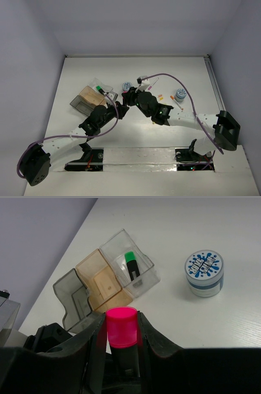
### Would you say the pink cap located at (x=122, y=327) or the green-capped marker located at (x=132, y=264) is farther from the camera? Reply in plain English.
The green-capped marker is the more distant one.

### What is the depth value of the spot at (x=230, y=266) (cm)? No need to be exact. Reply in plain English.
The spot at (x=230, y=266) sits about 34 centimetres away.

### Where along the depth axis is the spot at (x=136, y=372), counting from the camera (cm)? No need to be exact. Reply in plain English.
The camera is 18 centimetres from the spot at (x=136, y=372).

